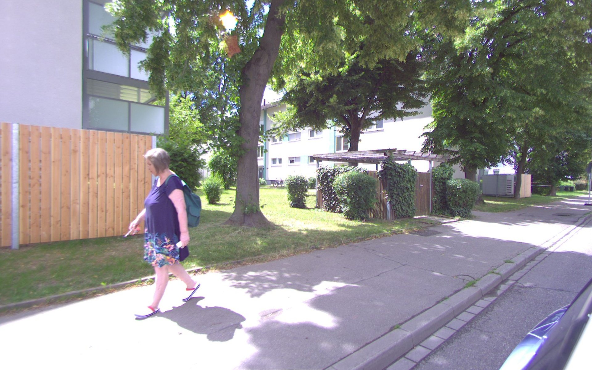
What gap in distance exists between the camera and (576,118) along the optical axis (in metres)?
14.7

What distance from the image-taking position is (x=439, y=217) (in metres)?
11.5

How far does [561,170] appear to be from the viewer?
32.0 m

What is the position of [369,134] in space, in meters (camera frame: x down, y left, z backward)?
(-3.98, -6.85, -26.95)

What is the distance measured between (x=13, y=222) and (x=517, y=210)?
18805 mm

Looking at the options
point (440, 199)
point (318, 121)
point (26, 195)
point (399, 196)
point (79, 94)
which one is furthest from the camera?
point (318, 121)

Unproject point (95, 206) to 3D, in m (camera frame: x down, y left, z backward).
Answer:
(0.43, 3.59, -5.59)

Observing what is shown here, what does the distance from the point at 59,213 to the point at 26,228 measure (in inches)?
18.1

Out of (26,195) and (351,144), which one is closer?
(26,195)

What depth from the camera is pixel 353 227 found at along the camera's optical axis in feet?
27.1

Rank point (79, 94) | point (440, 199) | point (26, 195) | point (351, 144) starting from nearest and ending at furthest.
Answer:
point (26, 195), point (79, 94), point (440, 199), point (351, 144)

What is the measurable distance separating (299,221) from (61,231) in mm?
5696

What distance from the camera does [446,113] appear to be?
18.3 metres

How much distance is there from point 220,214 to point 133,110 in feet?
13.7

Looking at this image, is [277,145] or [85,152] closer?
[85,152]

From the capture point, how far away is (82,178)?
17.8ft

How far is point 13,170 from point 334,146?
26.6 m

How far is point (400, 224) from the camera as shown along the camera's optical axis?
9.49 m

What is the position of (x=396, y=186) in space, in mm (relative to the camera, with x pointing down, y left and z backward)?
(150, -3473, -10212)

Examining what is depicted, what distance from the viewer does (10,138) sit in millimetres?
4816

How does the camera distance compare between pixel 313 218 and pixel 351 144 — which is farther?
pixel 351 144

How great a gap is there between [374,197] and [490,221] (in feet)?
14.9

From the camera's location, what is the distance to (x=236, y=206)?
24.1 feet
